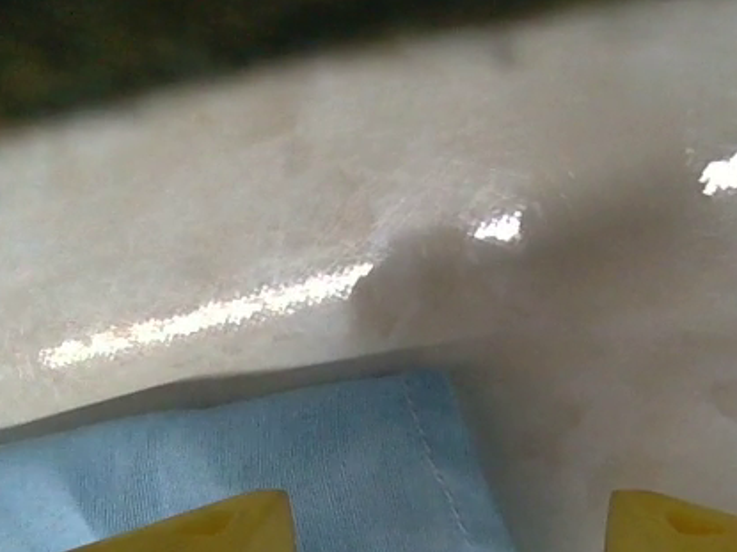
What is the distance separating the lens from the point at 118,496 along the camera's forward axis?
0.12 metres

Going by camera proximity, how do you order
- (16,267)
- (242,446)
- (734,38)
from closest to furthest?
(734,38), (242,446), (16,267)

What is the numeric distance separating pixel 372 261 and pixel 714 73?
58 mm

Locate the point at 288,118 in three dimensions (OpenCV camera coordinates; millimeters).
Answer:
(-12, -25, 112)

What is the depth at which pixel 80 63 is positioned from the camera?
121 mm

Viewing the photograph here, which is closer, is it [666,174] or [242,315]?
[666,174]

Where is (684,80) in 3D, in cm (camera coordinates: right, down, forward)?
(4.5, -2.8, 9.4)

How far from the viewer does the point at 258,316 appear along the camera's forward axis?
12.2 centimetres

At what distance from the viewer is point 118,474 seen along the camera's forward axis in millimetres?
116

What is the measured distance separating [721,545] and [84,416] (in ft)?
0.37

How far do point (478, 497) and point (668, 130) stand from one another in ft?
0.20

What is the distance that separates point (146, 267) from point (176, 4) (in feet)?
0.14

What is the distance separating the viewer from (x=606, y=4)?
0.310ft

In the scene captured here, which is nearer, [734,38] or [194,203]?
[734,38]

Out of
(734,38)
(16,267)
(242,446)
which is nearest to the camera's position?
(734,38)

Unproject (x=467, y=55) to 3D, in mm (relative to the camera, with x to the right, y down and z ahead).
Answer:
(15, -33, 102)

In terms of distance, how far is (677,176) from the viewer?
9.7 cm

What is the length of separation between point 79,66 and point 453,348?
3.07 inches

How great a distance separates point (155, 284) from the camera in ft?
0.41

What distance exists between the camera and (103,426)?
0.13 m

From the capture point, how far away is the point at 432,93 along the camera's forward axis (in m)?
0.10

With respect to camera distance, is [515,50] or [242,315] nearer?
[515,50]

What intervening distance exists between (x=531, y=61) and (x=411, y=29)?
19 mm
